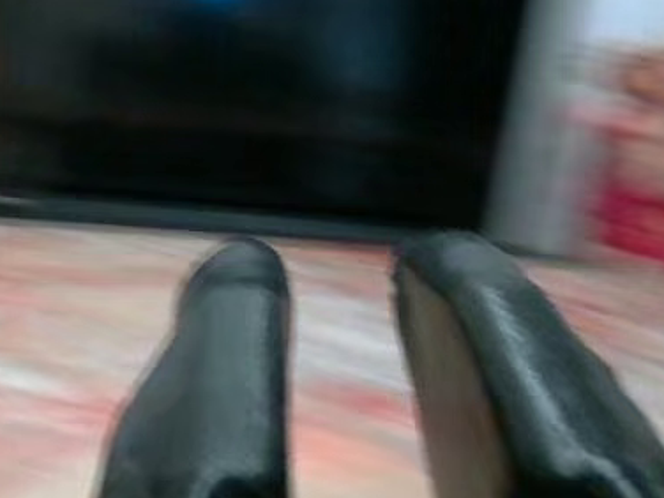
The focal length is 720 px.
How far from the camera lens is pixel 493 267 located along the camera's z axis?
85 millimetres

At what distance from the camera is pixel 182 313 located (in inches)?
3.20

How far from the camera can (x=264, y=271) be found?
87mm

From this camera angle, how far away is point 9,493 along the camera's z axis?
14.92 inches

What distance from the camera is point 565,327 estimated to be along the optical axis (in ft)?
0.250

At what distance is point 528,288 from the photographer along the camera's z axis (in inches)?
3.19

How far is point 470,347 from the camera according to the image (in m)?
0.072

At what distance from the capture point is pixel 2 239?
2.965ft

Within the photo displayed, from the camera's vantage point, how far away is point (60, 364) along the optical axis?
0.541 metres
